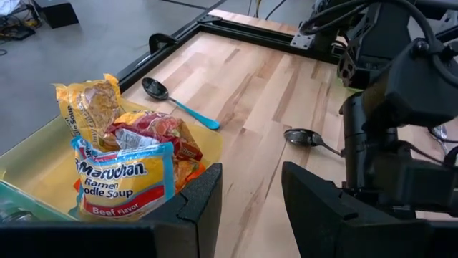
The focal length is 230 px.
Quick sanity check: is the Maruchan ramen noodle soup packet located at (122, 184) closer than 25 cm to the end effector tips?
yep
